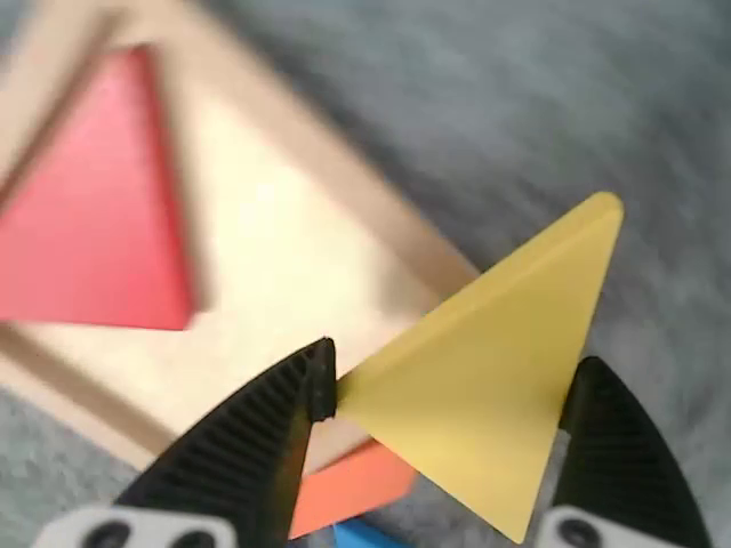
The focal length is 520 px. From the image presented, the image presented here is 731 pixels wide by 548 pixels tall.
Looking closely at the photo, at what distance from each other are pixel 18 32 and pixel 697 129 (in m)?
0.15

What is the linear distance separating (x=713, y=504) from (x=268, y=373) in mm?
175

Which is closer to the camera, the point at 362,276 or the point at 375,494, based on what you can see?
the point at 362,276

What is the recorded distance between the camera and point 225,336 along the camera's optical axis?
154 mm

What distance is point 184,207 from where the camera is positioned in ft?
0.44

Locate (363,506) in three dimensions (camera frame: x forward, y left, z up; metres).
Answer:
(0.177, -0.001, -0.081)

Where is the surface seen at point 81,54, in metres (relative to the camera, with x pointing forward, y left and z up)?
(0.112, 0.060, 0.046)

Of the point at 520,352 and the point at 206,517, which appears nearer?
the point at 206,517

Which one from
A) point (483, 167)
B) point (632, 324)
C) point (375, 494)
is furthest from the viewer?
point (375, 494)

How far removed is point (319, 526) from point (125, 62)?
157mm

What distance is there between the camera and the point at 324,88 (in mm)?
118

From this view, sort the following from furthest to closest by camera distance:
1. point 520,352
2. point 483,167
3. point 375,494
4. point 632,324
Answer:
1. point 375,494
2. point 632,324
3. point 483,167
4. point 520,352

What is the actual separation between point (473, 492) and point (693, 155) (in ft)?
0.32

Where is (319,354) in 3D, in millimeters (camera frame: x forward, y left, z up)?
(115, 9, -19)

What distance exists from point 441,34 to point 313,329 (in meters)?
0.09

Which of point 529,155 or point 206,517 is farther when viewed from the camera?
point 529,155

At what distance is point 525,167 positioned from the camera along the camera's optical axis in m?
0.13

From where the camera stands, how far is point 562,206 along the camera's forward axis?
130 millimetres

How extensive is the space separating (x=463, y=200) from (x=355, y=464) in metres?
0.09

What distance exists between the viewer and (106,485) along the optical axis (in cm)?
19.1

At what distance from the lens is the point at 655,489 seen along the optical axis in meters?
0.08

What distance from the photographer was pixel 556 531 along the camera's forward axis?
72 mm

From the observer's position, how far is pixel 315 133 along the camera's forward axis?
118 millimetres
